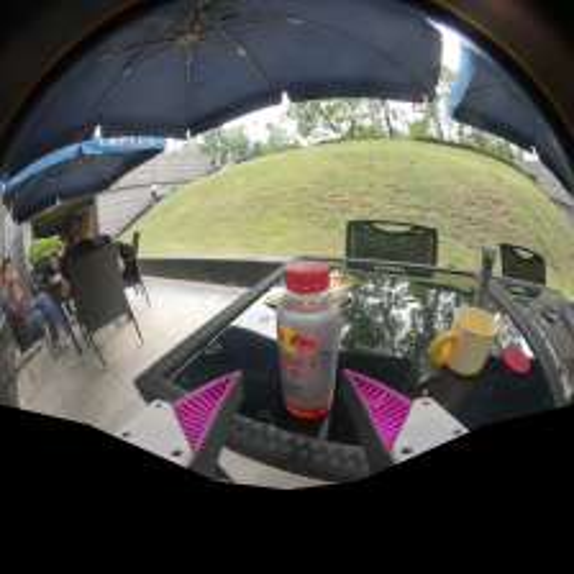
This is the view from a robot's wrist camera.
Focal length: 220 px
Operator: what depth is the point at (142, 196) at
(in metres) Answer in JSON.
Robot: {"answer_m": 6.10}
Operator: Need to know the nearer one: the point at (272, 170) or the point at (160, 124). Answer in JSON.
Robot: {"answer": "point at (160, 124)"}
Operator: By what amount is the point at (149, 152) deeper than the point at (285, 311)? (in metres) Answer in JSON.
Robot: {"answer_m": 1.88}
